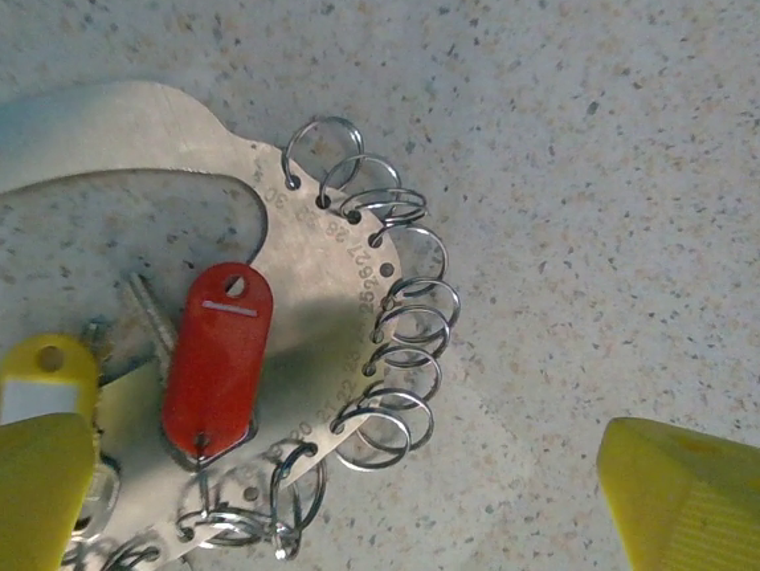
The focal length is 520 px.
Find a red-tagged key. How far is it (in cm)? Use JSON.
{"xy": [216, 355], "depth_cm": 12.9}
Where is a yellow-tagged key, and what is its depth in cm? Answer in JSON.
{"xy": [44, 379], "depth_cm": 12.1}
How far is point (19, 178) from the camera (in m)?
0.125
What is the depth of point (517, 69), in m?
0.166
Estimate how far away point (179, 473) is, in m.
0.137
